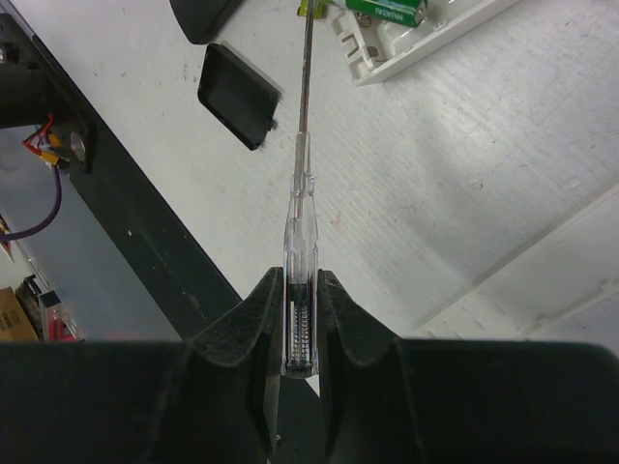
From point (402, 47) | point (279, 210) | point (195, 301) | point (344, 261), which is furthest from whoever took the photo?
point (195, 301)

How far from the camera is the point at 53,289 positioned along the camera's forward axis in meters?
0.74

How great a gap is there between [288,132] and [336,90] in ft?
0.13

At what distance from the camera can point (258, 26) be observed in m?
0.20

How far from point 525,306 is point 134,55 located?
11.96 inches

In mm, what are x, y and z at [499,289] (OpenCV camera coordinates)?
(82, 25, 161)

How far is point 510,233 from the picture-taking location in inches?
5.99

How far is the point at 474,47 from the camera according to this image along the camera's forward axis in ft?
0.46

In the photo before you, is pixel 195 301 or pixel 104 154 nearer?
pixel 195 301

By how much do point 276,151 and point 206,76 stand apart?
0.07 metres

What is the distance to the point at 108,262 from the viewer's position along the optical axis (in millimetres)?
471

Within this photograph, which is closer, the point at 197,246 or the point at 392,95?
the point at 392,95

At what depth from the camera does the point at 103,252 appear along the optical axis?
0.47 meters

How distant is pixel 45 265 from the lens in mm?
715

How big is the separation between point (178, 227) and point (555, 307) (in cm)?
27.7

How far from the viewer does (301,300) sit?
131mm

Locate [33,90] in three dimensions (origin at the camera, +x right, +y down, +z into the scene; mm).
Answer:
(-277, -142, 381)
